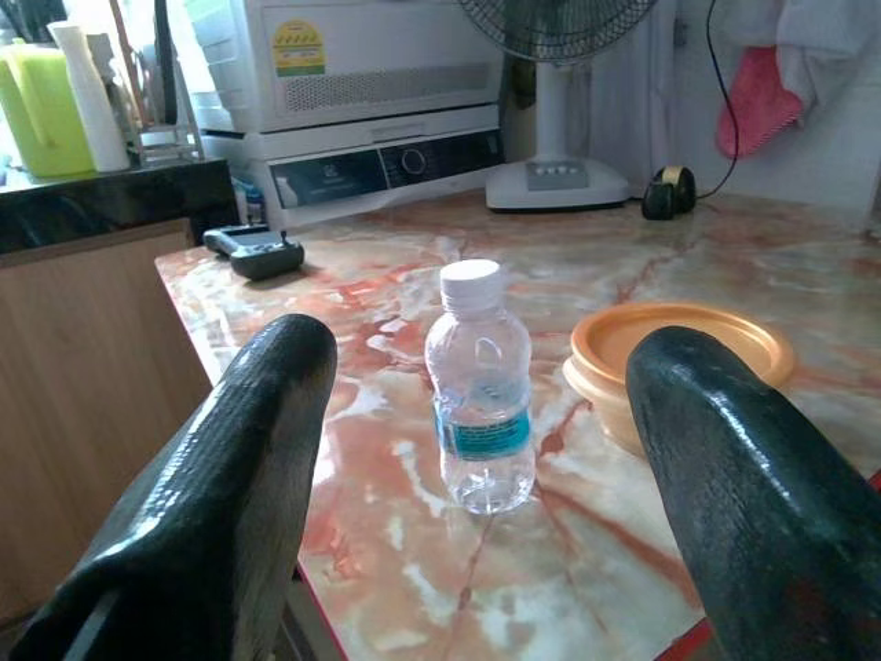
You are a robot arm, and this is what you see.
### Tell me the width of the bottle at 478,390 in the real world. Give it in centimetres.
Around 4.8 centimeters across.

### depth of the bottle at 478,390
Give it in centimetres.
I'd say 27.2 centimeters.

